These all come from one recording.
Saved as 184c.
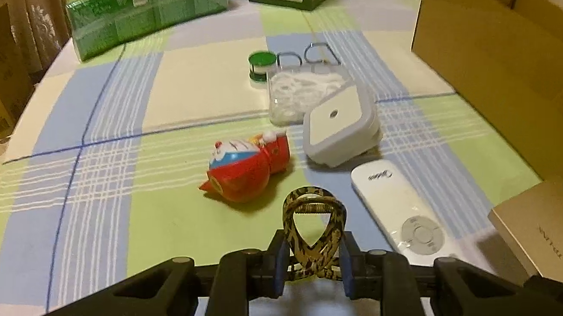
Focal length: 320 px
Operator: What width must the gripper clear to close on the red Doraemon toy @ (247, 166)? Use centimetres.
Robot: Approx. 4.3cm.
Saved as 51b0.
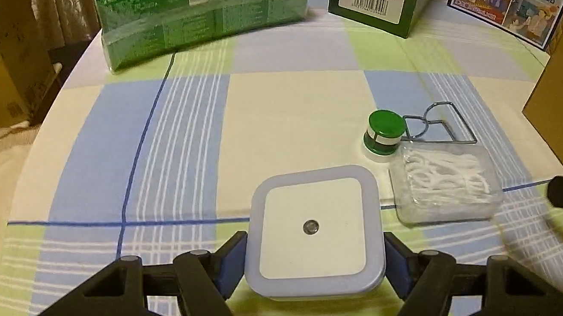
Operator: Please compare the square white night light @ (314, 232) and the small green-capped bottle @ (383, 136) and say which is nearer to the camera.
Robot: The square white night light.
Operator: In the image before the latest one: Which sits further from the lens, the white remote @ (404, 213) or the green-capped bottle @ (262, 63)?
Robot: The green-capped bottle.
